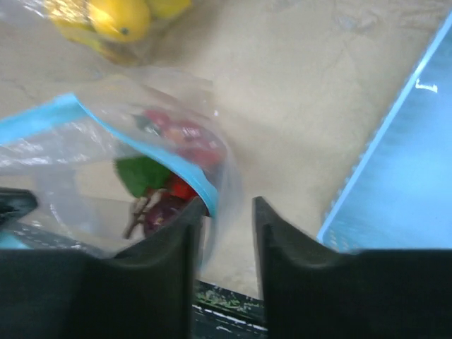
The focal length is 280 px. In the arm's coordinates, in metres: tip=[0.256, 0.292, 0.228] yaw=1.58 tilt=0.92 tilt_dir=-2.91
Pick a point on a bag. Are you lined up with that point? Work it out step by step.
Bag: at (123, 30)
Going straight down, the gripper lands at: (278, 184)
Offset right in the image: about -0.145 m
Offset up in the image: about 0.167 m
Image right, in the arm's axes = (cos(yaw), sin(yaw)) = (cos(1.58), sin(1.58)) = (-0.009, 1.000)
Image up, in the arm's axes = (-sin(yaw), cos(yaw)) = (-1.000, -0.009)
Move = offset right * image right + offset up * image up = -0.145 * (-0.009, 1.000) + 0.167 * (-1.000, -0.009) = (-0.166, -0.147) m
Goal = tip + move = (0.256, 0.292) + (-0.166, -0.147) = (0.090, 0.145) m
Distance to move = sqrt((-0.166)^2 + (-0.147)^2) = 0.222 m
Lined up (within 0.02 m)? 0.222 >= 0.02, so no
